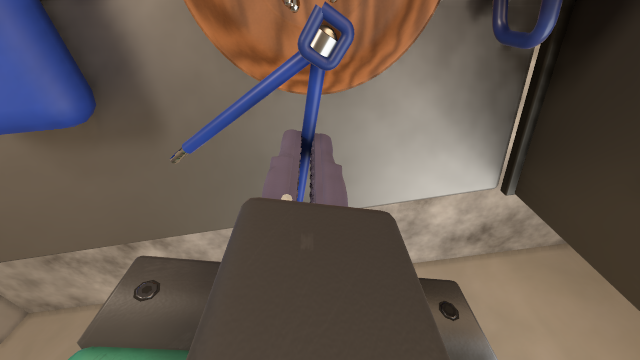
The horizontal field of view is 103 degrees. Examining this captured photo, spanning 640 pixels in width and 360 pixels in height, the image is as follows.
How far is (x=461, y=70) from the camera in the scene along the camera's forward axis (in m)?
0.268

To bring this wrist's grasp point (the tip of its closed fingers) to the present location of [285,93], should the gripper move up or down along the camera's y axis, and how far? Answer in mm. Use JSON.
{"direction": "up", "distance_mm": 70}

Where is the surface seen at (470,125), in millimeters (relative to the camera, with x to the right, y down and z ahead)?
(178, -64, 303)

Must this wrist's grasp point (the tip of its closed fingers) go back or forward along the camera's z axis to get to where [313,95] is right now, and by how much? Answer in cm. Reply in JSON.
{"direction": "back", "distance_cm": 2.8}

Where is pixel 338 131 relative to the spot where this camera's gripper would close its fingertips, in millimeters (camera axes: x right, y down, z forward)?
(31, -34, 136)

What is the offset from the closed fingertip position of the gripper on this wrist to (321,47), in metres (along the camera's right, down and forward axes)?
(0.010, -0.037, -0.048)

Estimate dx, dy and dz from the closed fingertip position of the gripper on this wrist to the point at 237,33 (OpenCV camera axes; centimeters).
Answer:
(-6.2, -10.2, 5.3)

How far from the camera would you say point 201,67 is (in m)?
0.260

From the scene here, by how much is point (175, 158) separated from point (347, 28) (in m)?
0.136

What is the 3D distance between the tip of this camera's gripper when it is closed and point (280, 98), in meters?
0.135

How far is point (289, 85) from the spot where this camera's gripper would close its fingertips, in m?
0.085

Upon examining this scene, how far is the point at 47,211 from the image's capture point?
1.187ft

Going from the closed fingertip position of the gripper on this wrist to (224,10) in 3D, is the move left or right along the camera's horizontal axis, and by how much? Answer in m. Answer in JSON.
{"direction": "left", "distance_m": 0.071}

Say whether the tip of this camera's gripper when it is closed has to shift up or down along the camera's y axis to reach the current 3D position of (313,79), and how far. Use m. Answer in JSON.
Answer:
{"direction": "up", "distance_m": 0.029}

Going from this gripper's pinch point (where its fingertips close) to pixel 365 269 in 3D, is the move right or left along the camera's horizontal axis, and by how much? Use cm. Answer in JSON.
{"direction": "right", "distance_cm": 1.6}

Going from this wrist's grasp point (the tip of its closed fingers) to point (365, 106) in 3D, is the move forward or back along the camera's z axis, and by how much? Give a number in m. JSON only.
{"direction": "forward", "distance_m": 0.120}

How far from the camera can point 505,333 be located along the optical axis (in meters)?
1.235

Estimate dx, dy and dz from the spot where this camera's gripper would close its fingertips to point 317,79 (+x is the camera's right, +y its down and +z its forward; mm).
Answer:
(8, -29, -33)

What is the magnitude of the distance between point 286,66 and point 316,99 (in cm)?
2.3

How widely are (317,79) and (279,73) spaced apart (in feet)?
0.065
